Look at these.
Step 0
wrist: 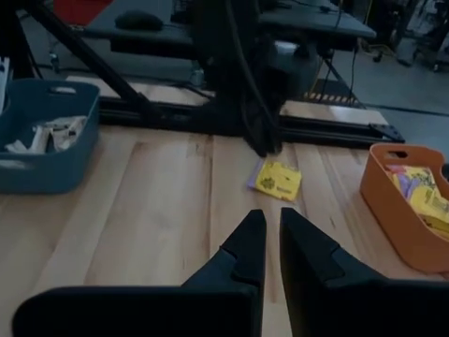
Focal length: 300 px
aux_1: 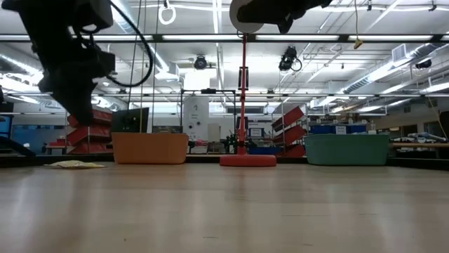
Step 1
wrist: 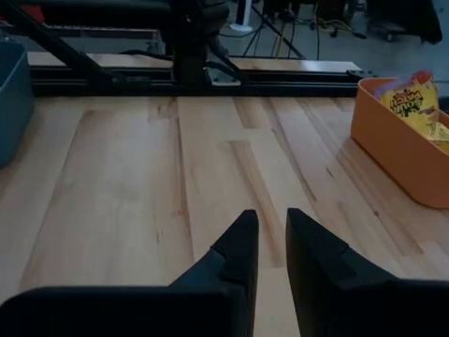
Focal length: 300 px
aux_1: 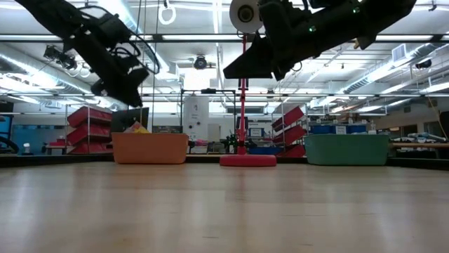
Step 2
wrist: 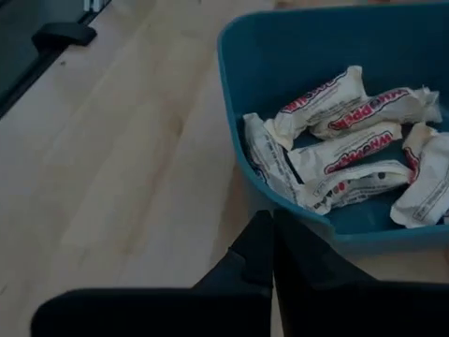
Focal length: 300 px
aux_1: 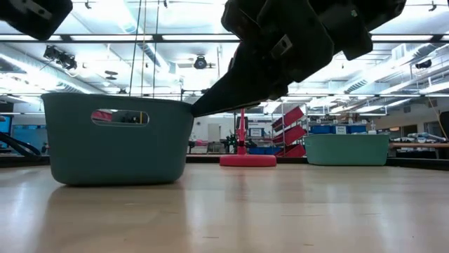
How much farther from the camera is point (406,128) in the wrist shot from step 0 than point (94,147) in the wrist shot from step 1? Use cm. 218.0 cm.
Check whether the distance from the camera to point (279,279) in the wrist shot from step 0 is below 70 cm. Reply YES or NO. YES.
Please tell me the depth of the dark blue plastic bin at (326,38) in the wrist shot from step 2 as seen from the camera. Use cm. Around 20.0 cm.
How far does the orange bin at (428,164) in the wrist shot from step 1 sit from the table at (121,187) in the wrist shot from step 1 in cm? Around 33.6 cm.
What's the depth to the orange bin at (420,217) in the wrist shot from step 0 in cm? Around 36.3 cm.
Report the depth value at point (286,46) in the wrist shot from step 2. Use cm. Around 20.0 cm.
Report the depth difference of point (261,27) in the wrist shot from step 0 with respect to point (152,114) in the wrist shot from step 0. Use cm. Around 22.1 cm.
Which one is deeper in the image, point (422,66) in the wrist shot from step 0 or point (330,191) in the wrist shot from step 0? Point (422,66) in the wrist shot from step 0.
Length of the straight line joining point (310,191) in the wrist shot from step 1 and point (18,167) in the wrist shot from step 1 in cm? Around 33.6 cm.
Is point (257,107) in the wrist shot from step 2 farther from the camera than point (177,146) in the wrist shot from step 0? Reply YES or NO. NO.
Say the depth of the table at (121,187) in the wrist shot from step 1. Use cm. Around 33.6 cm.
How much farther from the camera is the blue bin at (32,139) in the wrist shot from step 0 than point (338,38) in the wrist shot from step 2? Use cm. 30.5 cm.
